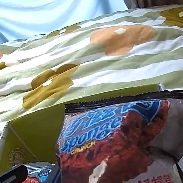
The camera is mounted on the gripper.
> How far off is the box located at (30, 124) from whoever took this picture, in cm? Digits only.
27.9
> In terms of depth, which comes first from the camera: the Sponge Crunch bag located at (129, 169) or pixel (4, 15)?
Sponge Crunch bag located at (129, 169)
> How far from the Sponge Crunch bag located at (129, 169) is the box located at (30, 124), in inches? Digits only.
9.4
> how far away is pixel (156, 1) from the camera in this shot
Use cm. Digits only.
112.4
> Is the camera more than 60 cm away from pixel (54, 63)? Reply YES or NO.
YES
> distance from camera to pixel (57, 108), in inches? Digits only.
10.3
